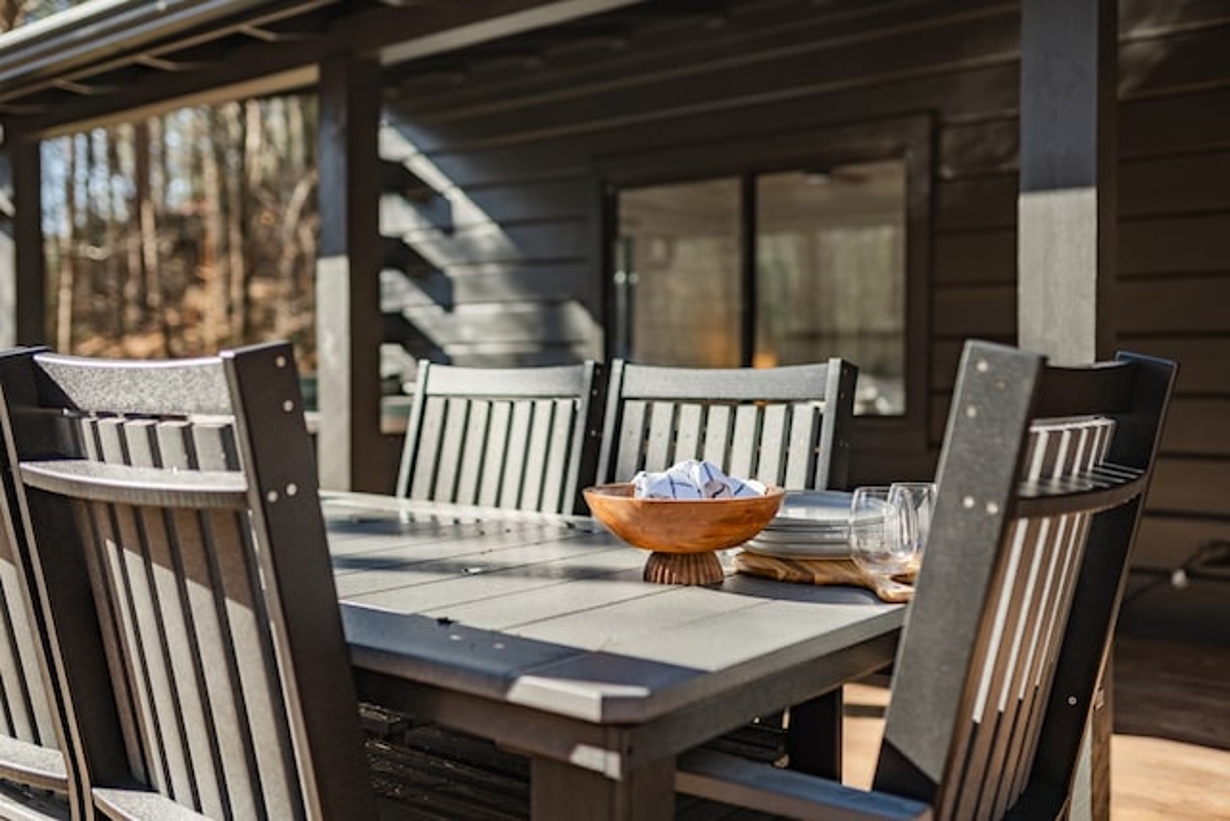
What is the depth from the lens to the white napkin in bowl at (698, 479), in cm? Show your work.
Opposite edges: (633, 490), (767, 487)
Actual size parallel to the image plane: about 17.8 cm
Size in the image = sqrt((767 - 633)^2 + (490 - 487)^2) = 134 px
Focal length: about 1150 px
Distance = focal length * actual size / size in the image = 1150 * 17.8 / 134 = 152.8 cm
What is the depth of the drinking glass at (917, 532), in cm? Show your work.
Opposite edges: (913, 482), (910, 574)
Actual size parallel to the image plane: about 12.2 cm
Size in the image = sqrt((913 - 910)^2 + (574 - 482)^2) = 92 px
Distance = focal length * actual size / size in the image = 1150 * 12.2 / 92 = 152.5 cm
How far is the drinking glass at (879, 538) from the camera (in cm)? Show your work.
Opposite edges: (885, 486), (885, 579)
Actual size parallel to the image plane: about 12.1 cm
Size in the image = 579 - 486 = 93 px
Distance = focal length * actual size / size in the image = 1150 * 12.1 / 93 = 149.6 cm
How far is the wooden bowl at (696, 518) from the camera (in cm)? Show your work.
Opposite edges: (584, 499), (781, 505)
Actual size parallel to the image plane: about 25.3 cm
Size in the image = sqrt((781 - 584)^2 + (505 - 499)^2) = 197 px
Distance = focal length * actual size / size in the image = 1150 * 25.3 / 197 = 147.7 cm
